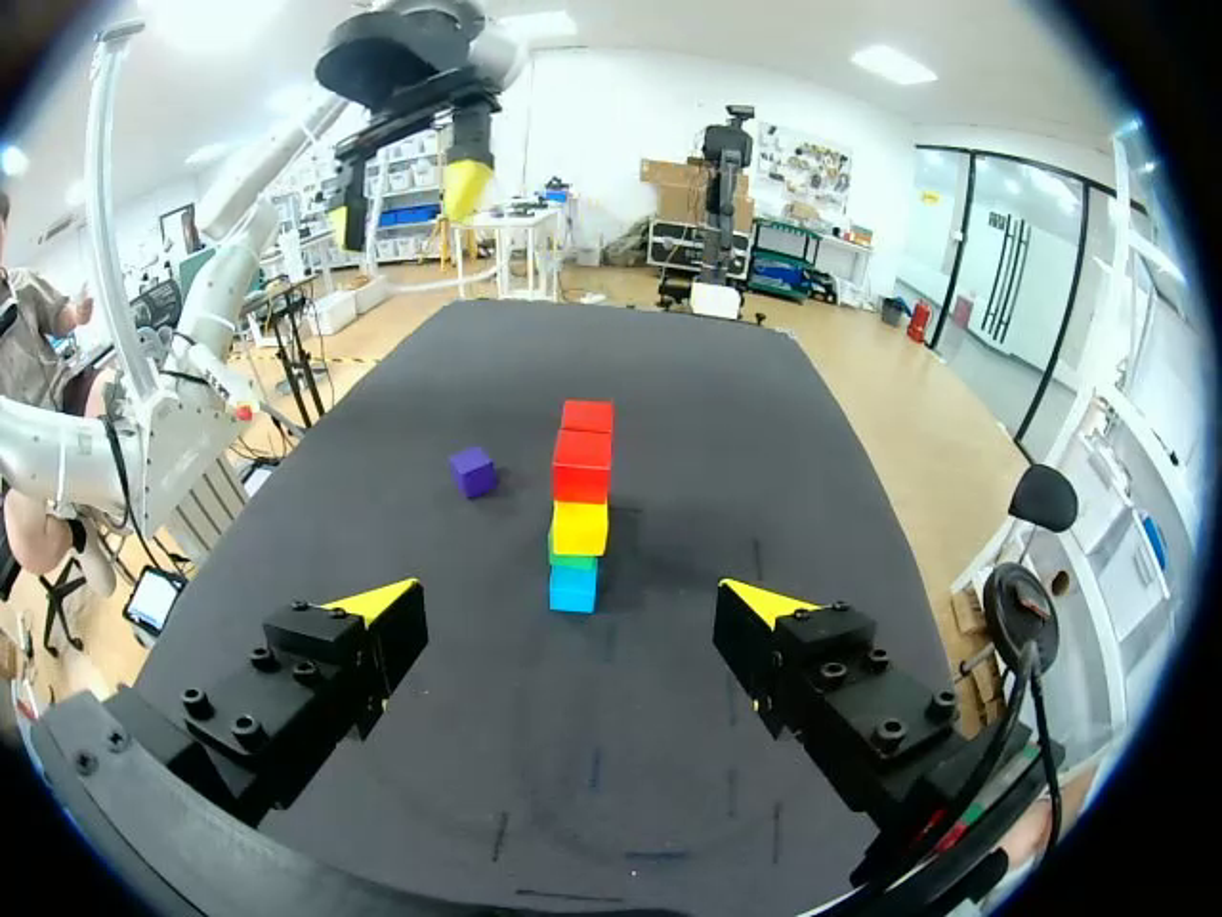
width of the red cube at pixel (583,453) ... 30 mm.
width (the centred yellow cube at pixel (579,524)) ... 32 mm.
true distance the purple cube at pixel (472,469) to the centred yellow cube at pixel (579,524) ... 145 mm.
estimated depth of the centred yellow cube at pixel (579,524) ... 226 mm.
